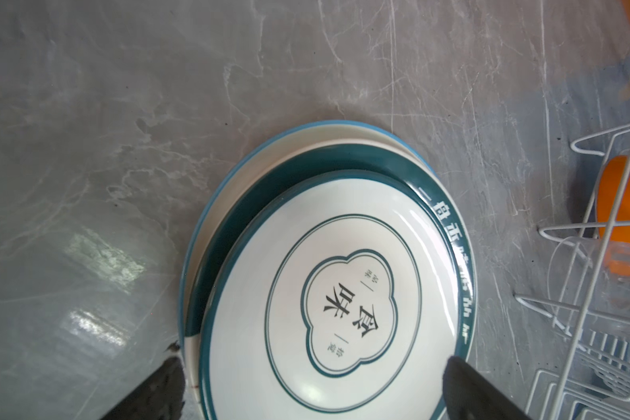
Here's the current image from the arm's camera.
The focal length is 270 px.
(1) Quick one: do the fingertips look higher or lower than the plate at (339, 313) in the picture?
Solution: lower
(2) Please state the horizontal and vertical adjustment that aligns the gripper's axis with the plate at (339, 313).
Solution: 0.017 m right / 0.038 m down
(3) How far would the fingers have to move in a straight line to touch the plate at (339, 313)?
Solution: 0.078 m
